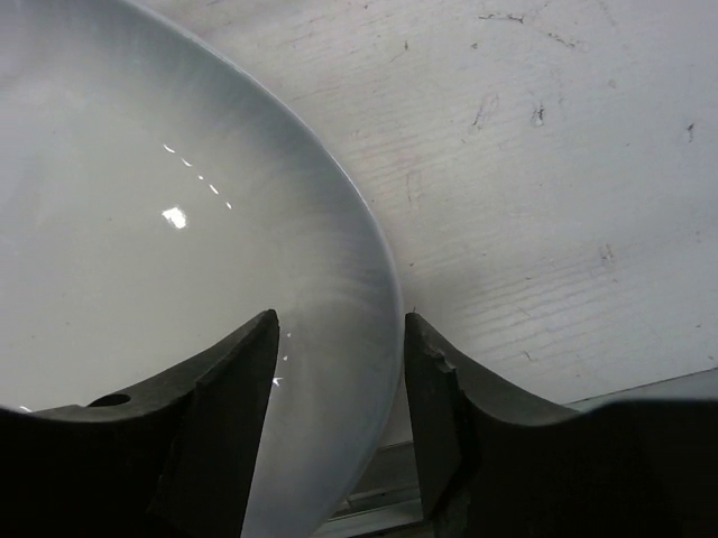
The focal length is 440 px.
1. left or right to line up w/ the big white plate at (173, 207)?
left
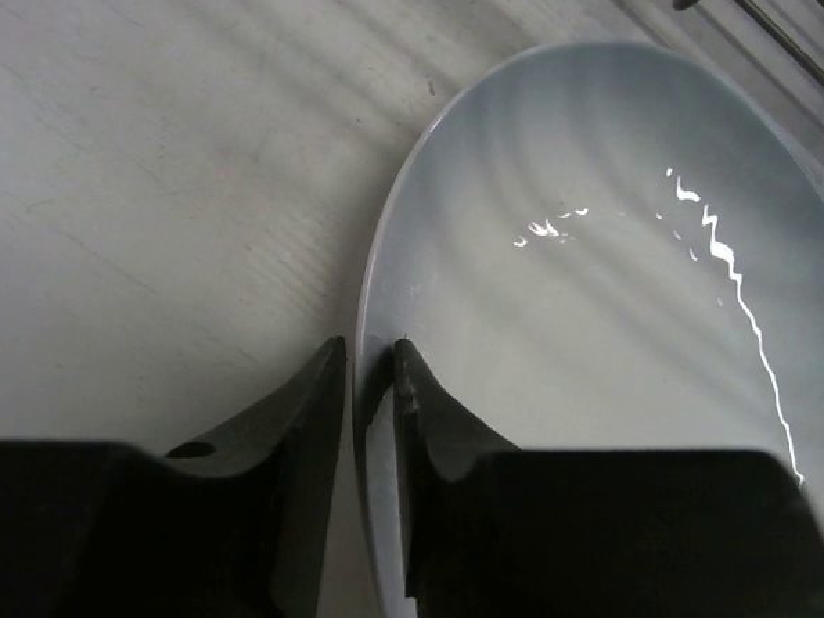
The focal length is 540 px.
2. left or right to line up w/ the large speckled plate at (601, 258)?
right
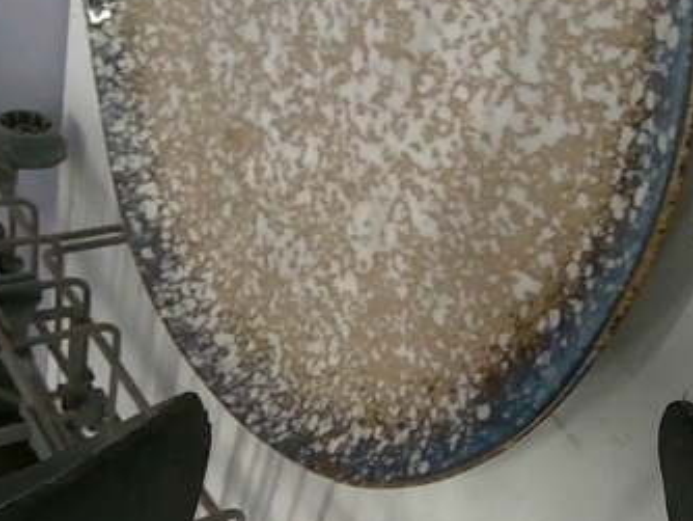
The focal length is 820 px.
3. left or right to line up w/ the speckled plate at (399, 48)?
left
